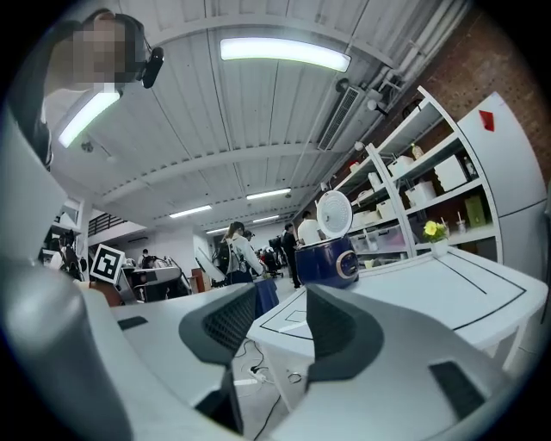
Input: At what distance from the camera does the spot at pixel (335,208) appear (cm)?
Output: 69.4 centimeters
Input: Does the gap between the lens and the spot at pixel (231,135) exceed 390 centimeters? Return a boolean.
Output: False
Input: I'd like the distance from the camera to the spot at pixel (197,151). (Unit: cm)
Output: 185.2 centimeters
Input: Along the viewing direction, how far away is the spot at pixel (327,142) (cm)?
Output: 206.9 centimeters
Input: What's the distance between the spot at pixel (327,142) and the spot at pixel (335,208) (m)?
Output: 2.013 meters
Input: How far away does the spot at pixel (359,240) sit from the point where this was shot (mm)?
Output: 1922 millimeters
